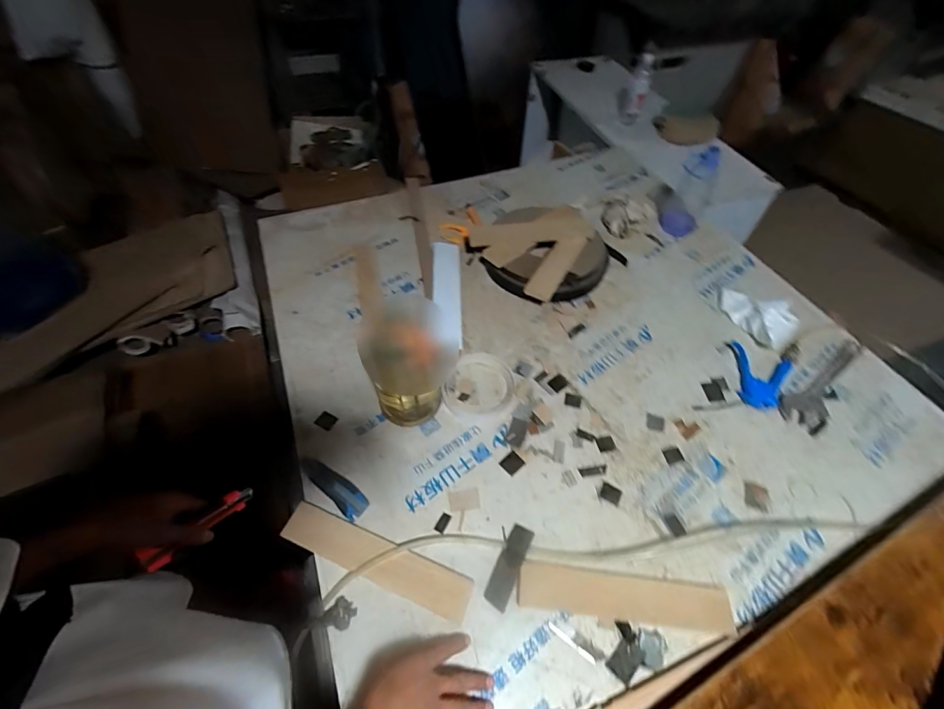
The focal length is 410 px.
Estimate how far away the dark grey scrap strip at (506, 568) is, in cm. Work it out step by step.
Endpoints: (523, 526), (492, 605)
Actual size ≈ 12.6 cm
Size in pixels = √((523 − 492)² + (605 − 526)²) = 85 px
Distance = focal length × actual size / size in pixels = 410 × 12.6 / 85 = 60.8 cm
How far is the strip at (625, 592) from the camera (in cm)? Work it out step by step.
Endpoints: (517, 583), (732, 613)
Actual size ≈ 31.2 cm
Size in pixels = √((732 − 517)² + (613 − 583)²) = 217 px
Distance = focal length × actual size / size in pixels = 410 × 31.2 / 217 = 58.9 cm
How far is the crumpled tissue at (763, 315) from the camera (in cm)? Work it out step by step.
Endpoints: (719, 308), (799, 325)
Actual size ≈ 18.5 cm
Size in pixels = √((799 − 719)² + (325 − 308)²) = 82 px
Distance = focal length × actual size / size in pixels = 410 × 18.5 / 82 = 92.5 cm
